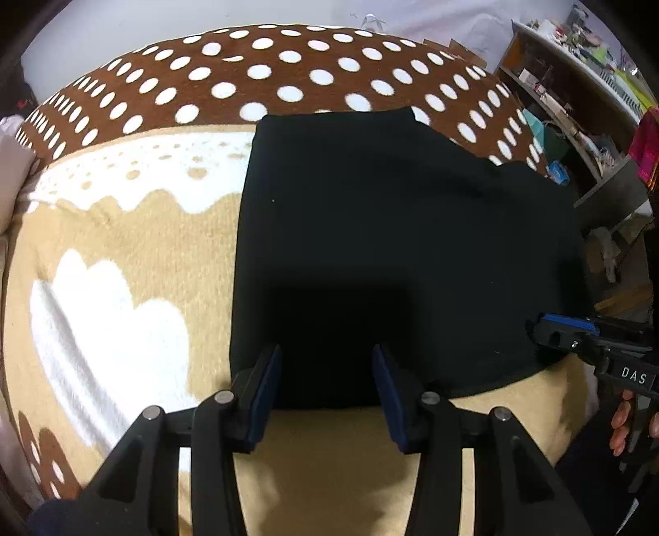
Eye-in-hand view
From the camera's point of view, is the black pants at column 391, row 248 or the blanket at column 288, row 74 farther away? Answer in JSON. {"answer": "blanket"}
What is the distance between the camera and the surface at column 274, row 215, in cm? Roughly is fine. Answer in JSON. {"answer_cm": 14}
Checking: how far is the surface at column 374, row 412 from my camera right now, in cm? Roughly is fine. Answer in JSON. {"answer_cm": 13}
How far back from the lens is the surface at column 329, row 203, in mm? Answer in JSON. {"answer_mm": 146}
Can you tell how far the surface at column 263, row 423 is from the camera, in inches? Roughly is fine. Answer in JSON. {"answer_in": 3}
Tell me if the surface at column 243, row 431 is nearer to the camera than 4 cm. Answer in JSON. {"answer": false}
